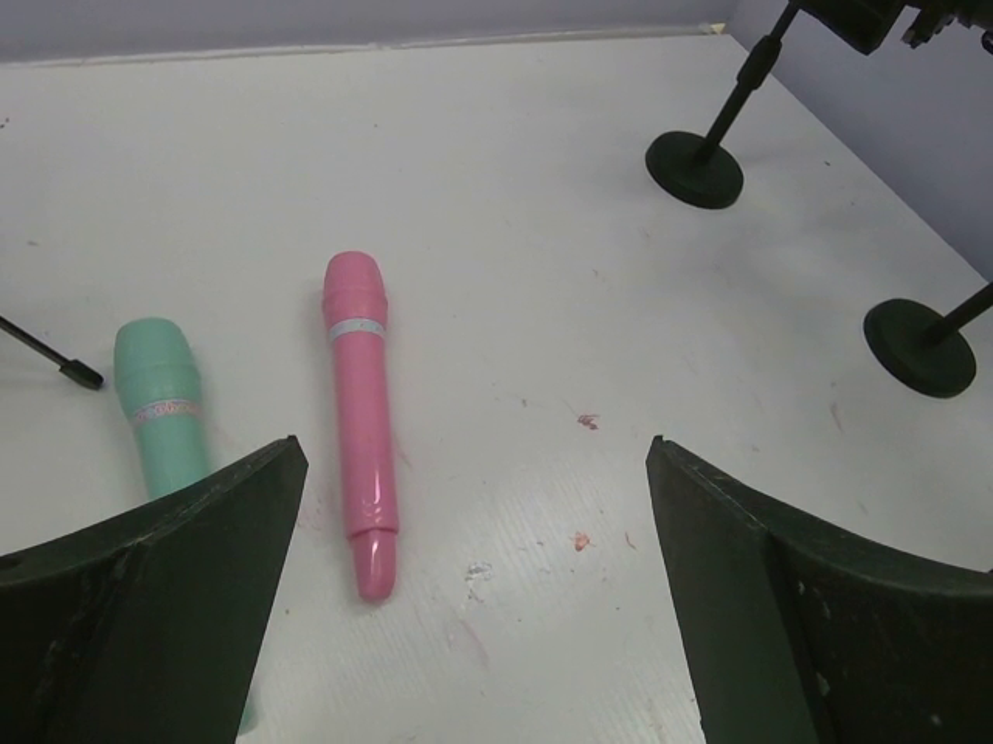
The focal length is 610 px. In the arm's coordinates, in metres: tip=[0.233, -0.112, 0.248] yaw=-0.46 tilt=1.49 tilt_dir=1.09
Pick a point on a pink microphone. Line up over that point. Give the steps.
Pink microphone: pixel (352, 282)
Spot straight below the gripper: (393, 647)
Error right in the image ≈ -0.053 m
Error up in the image ≈ 0.220 m
Image right, in the arm's axes = (cos(yaw), sin(yaw)) = (cos(-0.46), sin(-0.46)) = (0.896, -0.444)
Image up, in the arm's axes = (-sin(yaw), cos(yaw)) = (0.444, 0.896)
Move = error right × image right + error up × image up = -0.053 × (0.896, -0.444) + 0.220 × (0.444, 0.896) = (0.050, 0.221) m
Target = tip + move = (0.233, -0.112) + (0.050, 0.221) = (0.283, 0.109) m
Length of the move = √(0.050² + 0.221²) = 0.227 m
Lined up to begin with (within 0.02 m)? 0.227 ≥ 0.02, so no
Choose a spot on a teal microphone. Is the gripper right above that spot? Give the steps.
Teal microphone: pixel (157, 378)
Spot straight below the gripper: (393, 647)
Error right in the image ≈ -0.151 m
Error up in the image ≈ 0.128 m
Image right, in the arm's axes = (cos(yaw), sin(yaw)) = (cos(-0.46), sin(-0.46)) = (0.896, -0.444)
Image up, in the arm's axes = (-sin(yaw), cos(yaw)) = (0.444, 0.896)
Move = error right × image right + error up × image up = -0.151 × (0.896, -0.444) + 0.128 × (0.444, 0.896) = (-0.078, 0.182) m
Target = tip + move = (0.233, -0.112) + (-0.078, 0.182) = (0.155, 0.070) m
Length of the move = √((-0.078)² + 0.182²) = 0.198 m
Lined up (within 0.02 m)? 0.198 ≥ 0.02, so no
